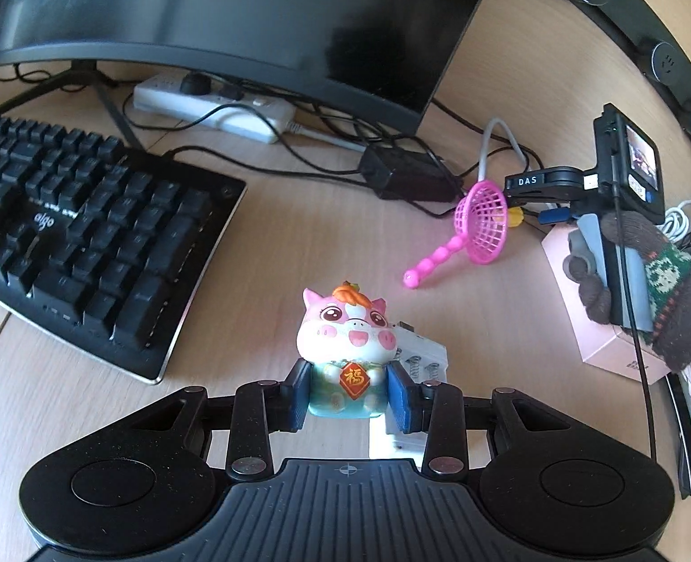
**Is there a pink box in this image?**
Yes

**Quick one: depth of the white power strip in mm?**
292 millimeters

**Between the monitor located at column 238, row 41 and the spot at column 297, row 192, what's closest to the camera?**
The monitor located at column 238, row 41

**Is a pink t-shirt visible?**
No

